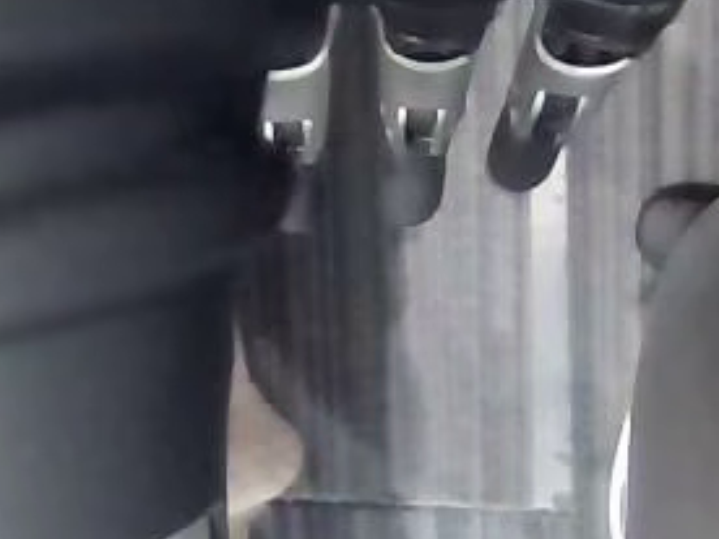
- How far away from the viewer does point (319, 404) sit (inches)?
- 27.1 inches
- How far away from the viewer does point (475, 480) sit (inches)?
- 25.3 inches
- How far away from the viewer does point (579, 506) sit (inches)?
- 24.1 inches
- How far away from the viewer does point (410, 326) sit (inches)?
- 25.8 inches
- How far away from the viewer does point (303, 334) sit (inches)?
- 27.2 inches
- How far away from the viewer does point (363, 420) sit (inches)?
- 26.5 inches
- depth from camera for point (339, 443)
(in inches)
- 26.9 inches
